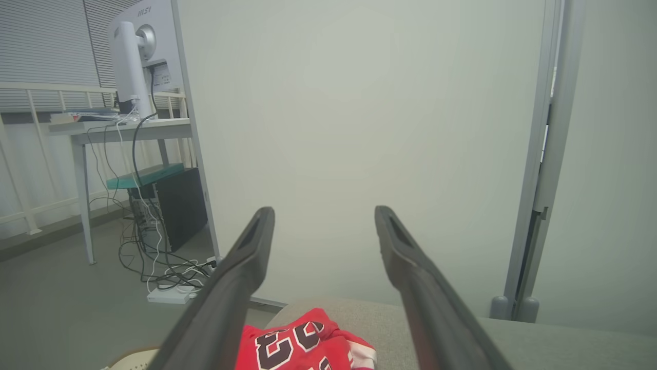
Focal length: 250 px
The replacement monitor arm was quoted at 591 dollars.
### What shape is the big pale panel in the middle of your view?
It is a flat, roughly rectangular panel.

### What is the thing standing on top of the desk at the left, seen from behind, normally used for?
Displaying a computer's screen output

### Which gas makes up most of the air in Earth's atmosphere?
Nitrogen

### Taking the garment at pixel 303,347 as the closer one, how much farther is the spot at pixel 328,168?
0.462 m

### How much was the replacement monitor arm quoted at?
591 dollars

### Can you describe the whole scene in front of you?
I see large pale panels filling most of the view, with a red piece of fabric with dark and white lettering on a grey surface below them. At the left there is a desk with a monitor on it, a dark box underneath and a tangle of cables on the grey floor. My two dark gripper fingers reach in from the bottom.

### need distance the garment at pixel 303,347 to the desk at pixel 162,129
0.987 m

